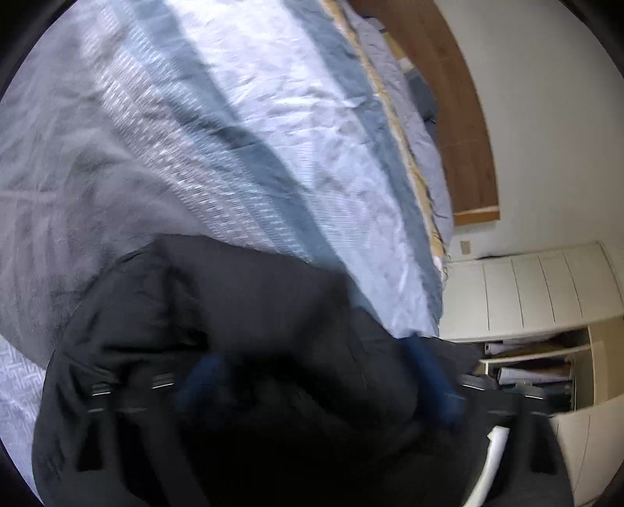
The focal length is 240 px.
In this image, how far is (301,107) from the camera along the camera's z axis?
0.275 meters

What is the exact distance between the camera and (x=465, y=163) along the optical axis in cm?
125.3

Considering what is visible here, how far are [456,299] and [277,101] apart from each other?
6.608 feet

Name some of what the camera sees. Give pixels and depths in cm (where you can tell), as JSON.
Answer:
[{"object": "wooden headboard", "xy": [460, 116], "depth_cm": 103.8}, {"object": "large black padded jacket", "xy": [249, 312]}, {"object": "bed", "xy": [233, 136], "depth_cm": 18.6}]

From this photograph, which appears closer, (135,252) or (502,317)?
(135,252)

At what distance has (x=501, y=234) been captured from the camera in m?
1.566

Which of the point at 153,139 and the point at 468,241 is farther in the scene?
the point at 468,241

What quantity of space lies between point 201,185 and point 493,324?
1.975 meters

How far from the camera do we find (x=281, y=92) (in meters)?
0.243

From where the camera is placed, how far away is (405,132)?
0.930 m

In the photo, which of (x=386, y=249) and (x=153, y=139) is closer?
(x=153, y=139)

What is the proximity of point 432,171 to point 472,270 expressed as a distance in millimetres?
1227

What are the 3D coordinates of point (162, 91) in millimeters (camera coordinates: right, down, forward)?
(-121, -137, 121)

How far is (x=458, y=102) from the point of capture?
97.6 cm

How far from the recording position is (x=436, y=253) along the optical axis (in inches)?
46.16

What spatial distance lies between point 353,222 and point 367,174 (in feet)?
0.474

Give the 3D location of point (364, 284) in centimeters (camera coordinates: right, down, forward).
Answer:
(7.6, 3.0, 37.9)

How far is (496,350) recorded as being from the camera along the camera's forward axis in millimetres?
1343
